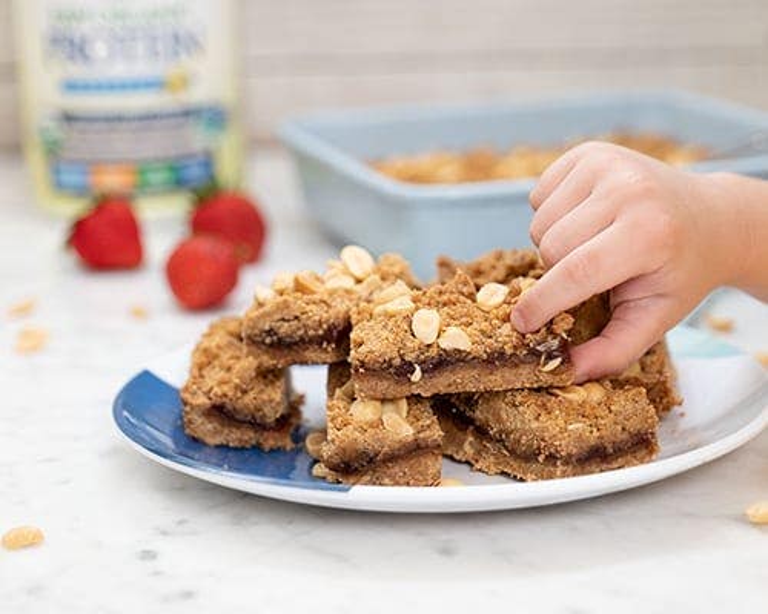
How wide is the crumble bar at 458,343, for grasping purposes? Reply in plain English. Close to 3.8 centimetres.
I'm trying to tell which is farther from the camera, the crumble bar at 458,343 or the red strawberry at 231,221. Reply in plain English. The red strawberry is further.
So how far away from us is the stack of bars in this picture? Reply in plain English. Close to 65.7 centimetres.
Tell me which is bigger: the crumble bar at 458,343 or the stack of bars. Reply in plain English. The stack of bars is larger.
